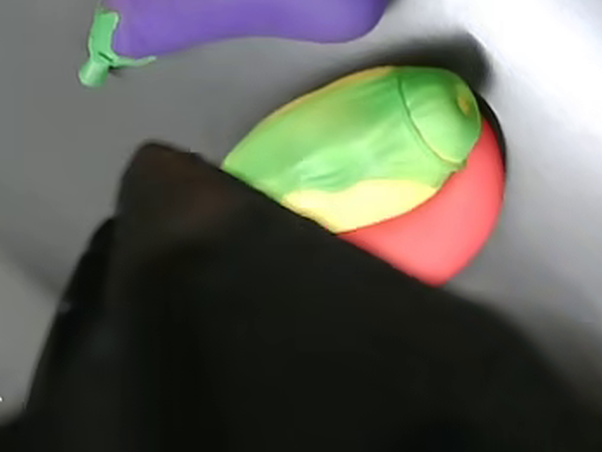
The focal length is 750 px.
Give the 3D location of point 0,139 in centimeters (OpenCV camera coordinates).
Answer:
(-15.9, -4.9, 37.4)

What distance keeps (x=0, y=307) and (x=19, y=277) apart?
0.041 meters

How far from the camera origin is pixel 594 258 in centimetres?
28.5

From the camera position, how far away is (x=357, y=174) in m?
0.249

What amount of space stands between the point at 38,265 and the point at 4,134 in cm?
8.7

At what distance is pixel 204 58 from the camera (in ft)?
1.003

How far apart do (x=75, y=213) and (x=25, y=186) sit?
0.114 feet

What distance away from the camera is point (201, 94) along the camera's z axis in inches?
12.41

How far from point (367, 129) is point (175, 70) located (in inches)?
4.27

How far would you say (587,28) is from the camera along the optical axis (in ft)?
0.790

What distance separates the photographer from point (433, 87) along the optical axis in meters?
0.238

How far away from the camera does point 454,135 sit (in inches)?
9.39

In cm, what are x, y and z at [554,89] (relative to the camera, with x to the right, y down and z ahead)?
(9.4, -5.2, 25.7)

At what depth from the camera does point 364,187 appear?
9.90 inches

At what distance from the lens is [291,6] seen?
0.238 meters

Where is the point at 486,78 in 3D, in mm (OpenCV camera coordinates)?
(70, -56, 266)
